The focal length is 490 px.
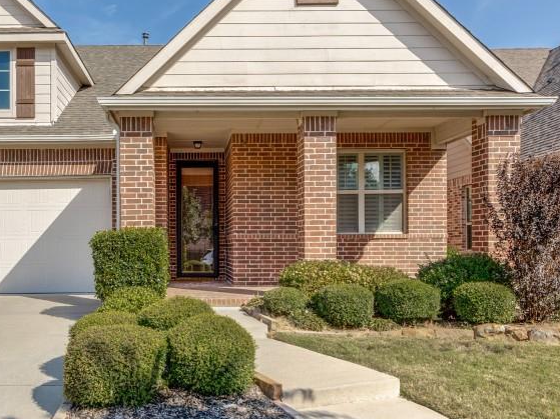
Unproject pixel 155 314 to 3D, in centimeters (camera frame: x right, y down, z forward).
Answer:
(-120, 102, 453)

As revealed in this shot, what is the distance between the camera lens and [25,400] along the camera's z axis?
12.3 ft

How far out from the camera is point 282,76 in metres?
8.43

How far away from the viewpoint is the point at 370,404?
4.14 metres

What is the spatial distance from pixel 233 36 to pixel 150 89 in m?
1.67

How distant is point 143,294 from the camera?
607cm

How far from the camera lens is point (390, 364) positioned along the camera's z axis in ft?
17.2

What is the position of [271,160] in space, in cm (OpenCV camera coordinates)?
(-21, -96, 989)

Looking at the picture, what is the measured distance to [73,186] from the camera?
9.72 metres

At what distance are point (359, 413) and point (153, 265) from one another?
12.1ft

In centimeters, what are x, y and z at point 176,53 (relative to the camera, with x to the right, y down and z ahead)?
(-173, -256, 800)

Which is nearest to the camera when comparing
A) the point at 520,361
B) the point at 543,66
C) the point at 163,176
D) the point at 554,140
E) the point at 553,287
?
the point at 520,361

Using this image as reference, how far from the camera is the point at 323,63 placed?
8.58 meters

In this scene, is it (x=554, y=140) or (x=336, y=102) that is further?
(x=554, y=140)

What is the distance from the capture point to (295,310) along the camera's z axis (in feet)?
22.0

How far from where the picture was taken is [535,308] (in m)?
7.08

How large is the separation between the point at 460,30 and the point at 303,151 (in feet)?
10.5

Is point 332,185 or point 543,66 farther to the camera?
point 543,66

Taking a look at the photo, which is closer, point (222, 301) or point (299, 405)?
point (299, 405)

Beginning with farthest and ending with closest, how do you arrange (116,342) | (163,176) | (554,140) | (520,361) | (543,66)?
(543,66), (554,140), (163,176), (520,361), (116,342)

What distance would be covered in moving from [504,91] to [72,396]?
808 cm

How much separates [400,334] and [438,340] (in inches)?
17.7

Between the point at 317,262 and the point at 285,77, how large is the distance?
316cm
